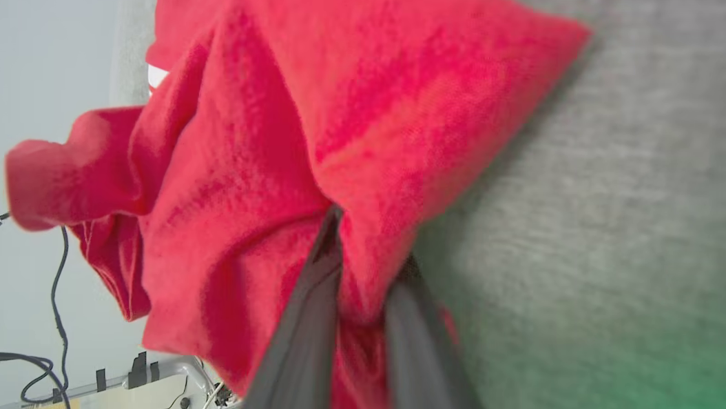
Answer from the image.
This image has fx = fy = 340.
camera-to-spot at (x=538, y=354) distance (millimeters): 70
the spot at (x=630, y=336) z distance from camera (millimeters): 58
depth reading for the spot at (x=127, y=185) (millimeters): 124
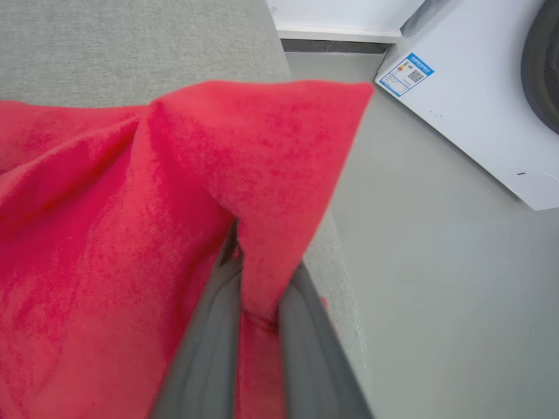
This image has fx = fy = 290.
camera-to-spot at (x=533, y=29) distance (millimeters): 499
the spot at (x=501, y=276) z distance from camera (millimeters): 767
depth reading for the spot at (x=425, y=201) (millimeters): 754
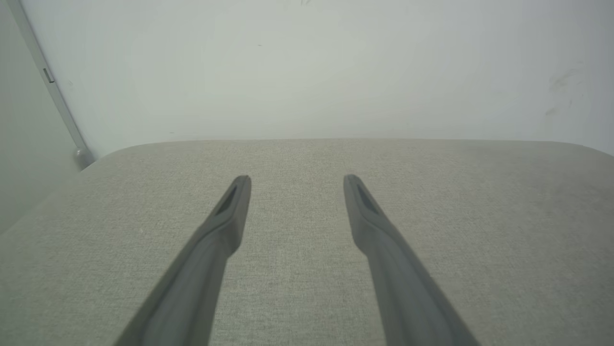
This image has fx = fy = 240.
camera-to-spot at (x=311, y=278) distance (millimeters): 214
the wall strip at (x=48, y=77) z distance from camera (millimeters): 576
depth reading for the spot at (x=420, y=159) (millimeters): 398
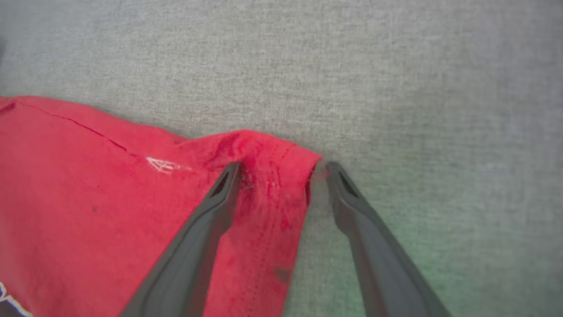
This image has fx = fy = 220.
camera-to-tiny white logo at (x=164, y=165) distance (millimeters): 110
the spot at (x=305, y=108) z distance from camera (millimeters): 101
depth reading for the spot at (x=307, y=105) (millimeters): 101
